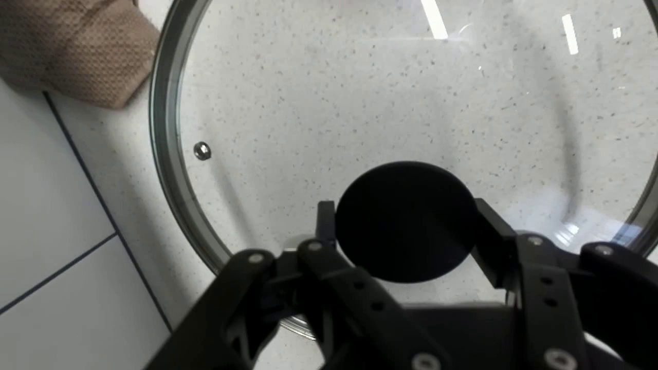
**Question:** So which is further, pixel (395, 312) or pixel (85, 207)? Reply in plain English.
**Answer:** Farther: pixel (85, 207)

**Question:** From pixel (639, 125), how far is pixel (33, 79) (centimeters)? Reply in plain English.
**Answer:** It comes to 47.7 cm.

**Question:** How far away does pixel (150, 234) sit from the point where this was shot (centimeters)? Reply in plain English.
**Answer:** The camera is 41.5 cm from pixel (150, 234).

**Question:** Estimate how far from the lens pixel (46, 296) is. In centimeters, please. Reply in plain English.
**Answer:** Close to 33.8 cm.

